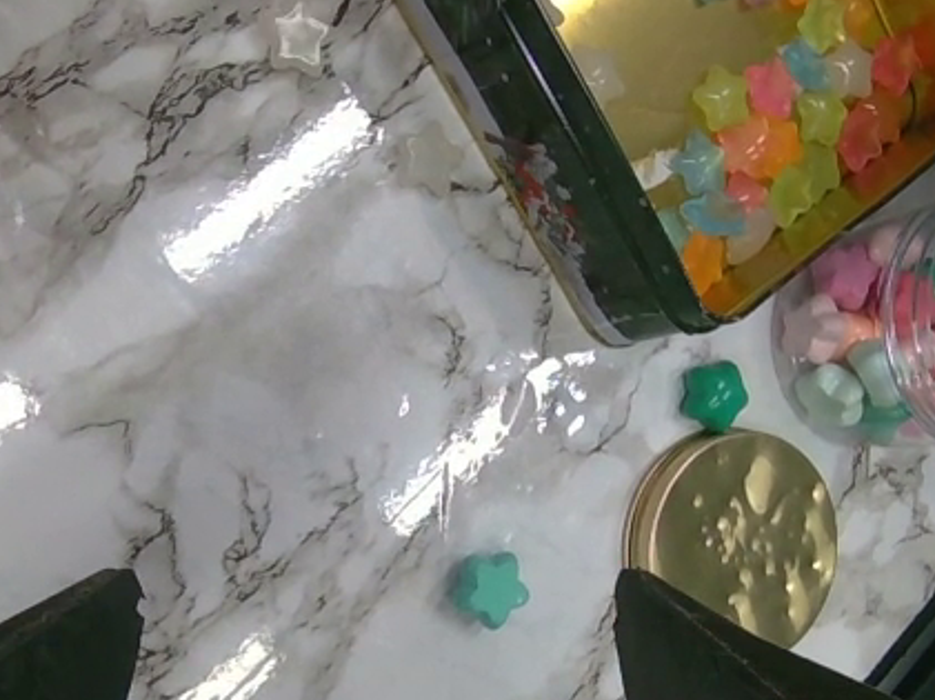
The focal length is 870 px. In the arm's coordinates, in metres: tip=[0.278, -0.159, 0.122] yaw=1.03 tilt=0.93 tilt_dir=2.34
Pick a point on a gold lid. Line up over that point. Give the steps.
Gold lid: pixel (734, 510)
Where the gripper would land: (259, 551)
Gap right in the image ≈ 0.160 m
Gap up in the image ≈ 0.011 m
Image right, in the arm's axes = (cos(yaw), sin(yaw)) = (cos(1.03), sin(1.03)) = (0.515, 0.857)
Image up, in the arm's axes = (-sin(yaw), cos(yaw)) = (-0.857, 0.515)
Move = gap right * image right + gap up * image up = 0.160 * (0.515, 0.857) + 0.011 * (-0.857, 0.515) = (0.073, 0.143) m
Goal = tip + move = (0.278, -0.159) + (0.073, 0.143) = (0.351, -0.016) m
Length of the move = sqrt(0.073^2 + 0.143^2) = 0.161 m
Already lined up (within 0.02 m)? 0.161 >= 0.02, so no
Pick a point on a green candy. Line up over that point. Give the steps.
Green candy: pixel (718, 398)
Where the gripper would land: (259, 551)
Gap right in the image ≈ 0.152 m
Gap up in the image ≈ 0.048 m
Image right, in the arm's axes = (cos(yaw), sin(yaw)) = (cos(1.03), sin(1.03)) = (0.515, 0.857)
Image up, in the arm's axes = (-sin(yaw), cos(yaw)) = (-0.857, 0.515)
Move = gap right * image right + gap up * image up = 0.152 * (0.515, 0.857) + 0.048 * (-0.857, 0.515) = (0.037, 0.155) m
Goal = tip + move = (0.278, -0.159) + (0.037, 0.155) = (0.315, -0.004) m
Length of the move = sqrt(0.037^2 + 0.155^2) = 0.159 m
Already lined up (within 0.02 m)? 0.159 >= 0.02, so no
